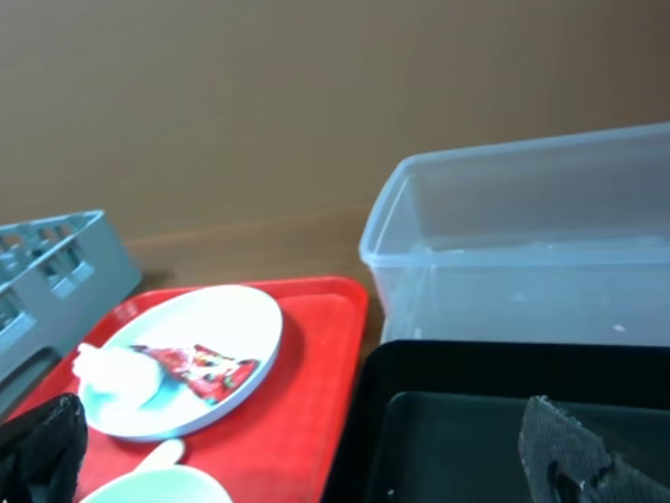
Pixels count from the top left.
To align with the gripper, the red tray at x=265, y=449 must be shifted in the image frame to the right.
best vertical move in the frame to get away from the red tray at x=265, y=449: up
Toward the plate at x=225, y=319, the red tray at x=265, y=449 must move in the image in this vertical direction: up.
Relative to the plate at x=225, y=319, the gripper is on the right.
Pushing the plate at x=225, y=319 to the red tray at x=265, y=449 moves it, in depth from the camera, closer
